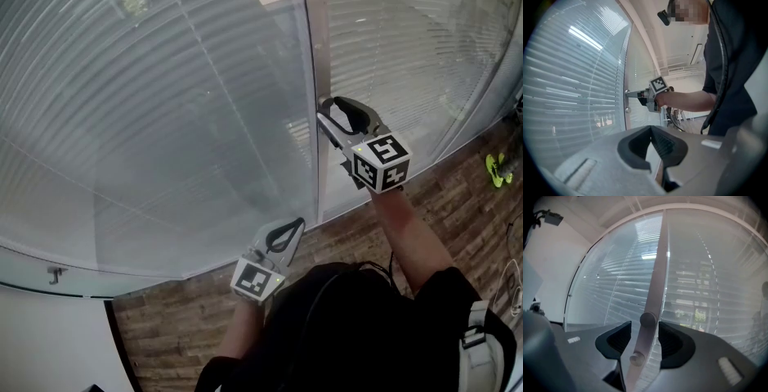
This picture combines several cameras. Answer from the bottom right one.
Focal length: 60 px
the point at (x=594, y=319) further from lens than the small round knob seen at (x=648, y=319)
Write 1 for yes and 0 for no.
1
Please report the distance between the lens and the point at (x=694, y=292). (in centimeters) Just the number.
11.8
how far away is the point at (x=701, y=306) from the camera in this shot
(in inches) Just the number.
4.1
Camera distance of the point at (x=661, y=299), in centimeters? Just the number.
12.5
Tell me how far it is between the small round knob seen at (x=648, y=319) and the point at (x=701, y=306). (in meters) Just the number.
0.119
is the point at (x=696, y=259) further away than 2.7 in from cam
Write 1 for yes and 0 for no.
1
